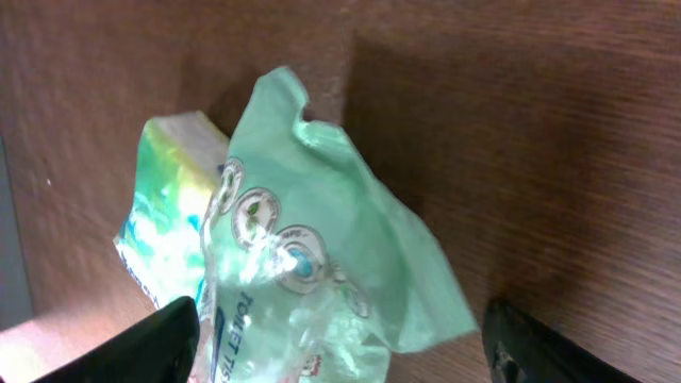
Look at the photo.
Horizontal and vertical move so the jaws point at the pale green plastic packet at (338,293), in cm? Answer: 0.1 centimetres right, then 2.5 centimetres up
